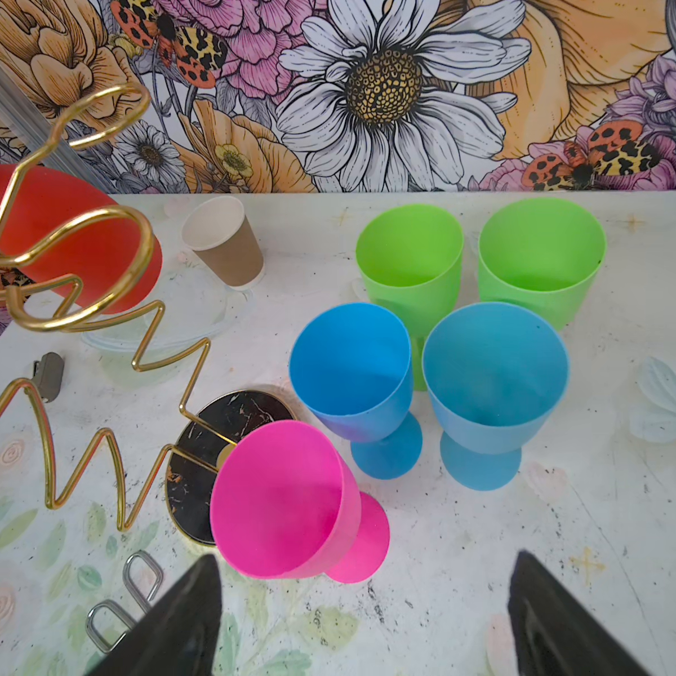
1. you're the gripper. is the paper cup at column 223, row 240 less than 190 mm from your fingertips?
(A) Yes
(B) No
B
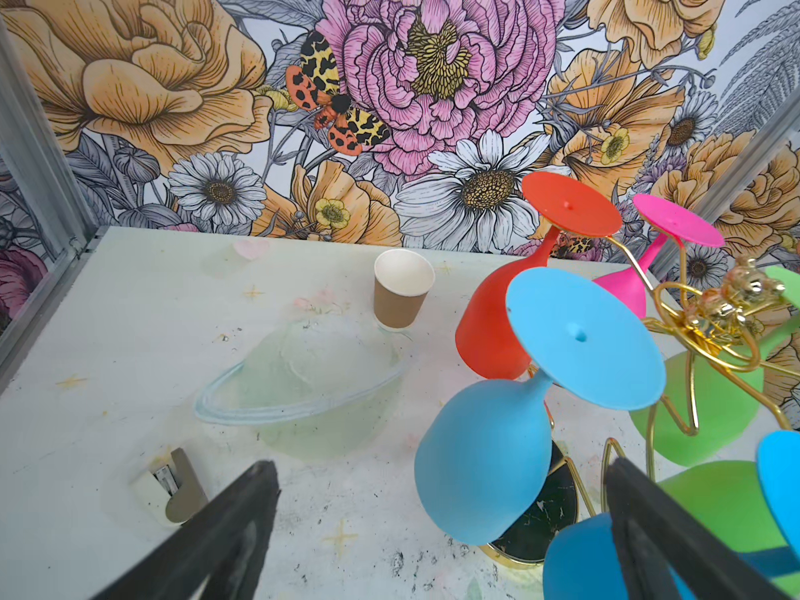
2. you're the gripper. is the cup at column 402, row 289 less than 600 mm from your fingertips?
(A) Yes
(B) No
A
